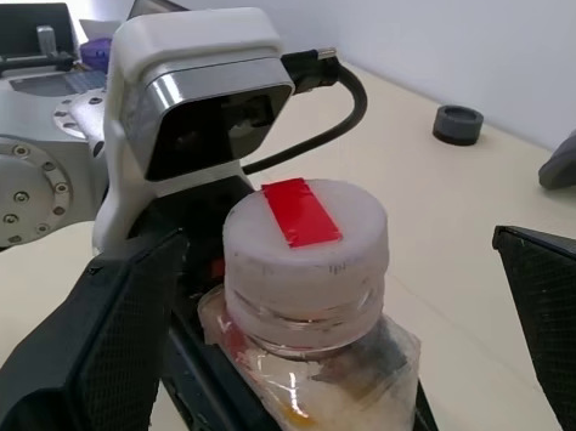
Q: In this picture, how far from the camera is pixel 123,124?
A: 0.141 metres
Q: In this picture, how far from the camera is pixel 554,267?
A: 0.082 metres
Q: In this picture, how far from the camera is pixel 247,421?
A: 0.115 metres
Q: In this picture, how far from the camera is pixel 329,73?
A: 0.171 metres
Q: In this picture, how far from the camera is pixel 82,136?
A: 0.211 metres
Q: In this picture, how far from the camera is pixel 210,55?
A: 0.127 metres
